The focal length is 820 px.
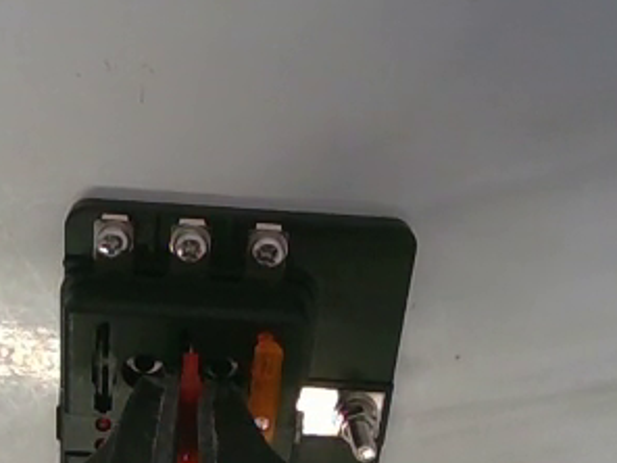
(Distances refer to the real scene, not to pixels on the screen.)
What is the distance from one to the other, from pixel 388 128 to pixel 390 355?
0.047 metres

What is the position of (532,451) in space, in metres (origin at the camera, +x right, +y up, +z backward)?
(0.051, -0.051, -0.193)

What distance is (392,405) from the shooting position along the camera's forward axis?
7.29 inches

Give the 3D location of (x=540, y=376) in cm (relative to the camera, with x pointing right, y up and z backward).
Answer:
(5.1, -3.2, -18.7)

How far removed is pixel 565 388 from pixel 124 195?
0.350 feet

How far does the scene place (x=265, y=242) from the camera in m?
0.162

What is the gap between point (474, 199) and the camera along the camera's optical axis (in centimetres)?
17.2

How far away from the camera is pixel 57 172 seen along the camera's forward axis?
16.0 cm

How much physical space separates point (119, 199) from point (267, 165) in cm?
3.0

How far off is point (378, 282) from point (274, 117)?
0.040m

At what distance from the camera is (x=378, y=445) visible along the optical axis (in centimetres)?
18.1

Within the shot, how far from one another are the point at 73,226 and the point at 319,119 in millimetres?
53

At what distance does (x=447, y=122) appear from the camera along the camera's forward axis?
166mm

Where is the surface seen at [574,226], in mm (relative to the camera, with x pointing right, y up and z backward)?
(54, 1, -177)

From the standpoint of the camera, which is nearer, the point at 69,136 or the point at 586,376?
the point at 69,136

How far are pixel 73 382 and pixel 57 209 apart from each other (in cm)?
3.5

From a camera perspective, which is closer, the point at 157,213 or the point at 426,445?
the point at 157,213

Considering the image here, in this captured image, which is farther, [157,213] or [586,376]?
[586,376]

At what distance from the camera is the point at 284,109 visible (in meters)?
0.162

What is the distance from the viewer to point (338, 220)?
0.549 feet

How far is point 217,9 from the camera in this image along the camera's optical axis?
0.507 feet
